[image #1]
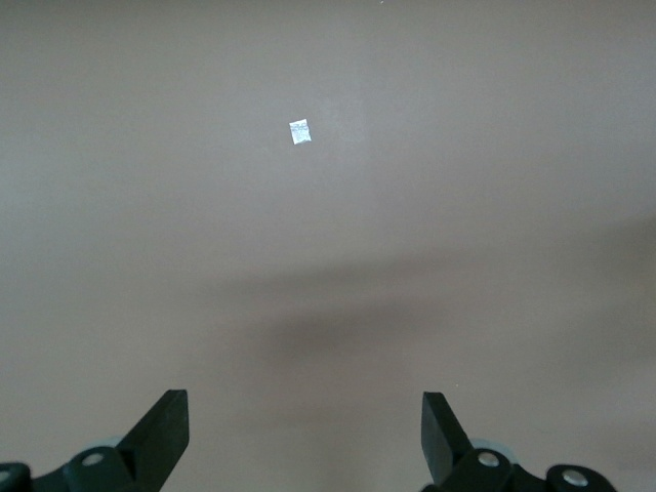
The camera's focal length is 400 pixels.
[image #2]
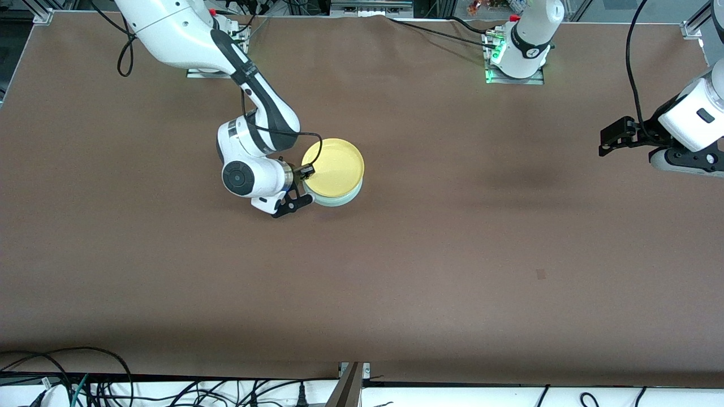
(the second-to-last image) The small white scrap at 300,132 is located 17 in from the end effector's fingertips.
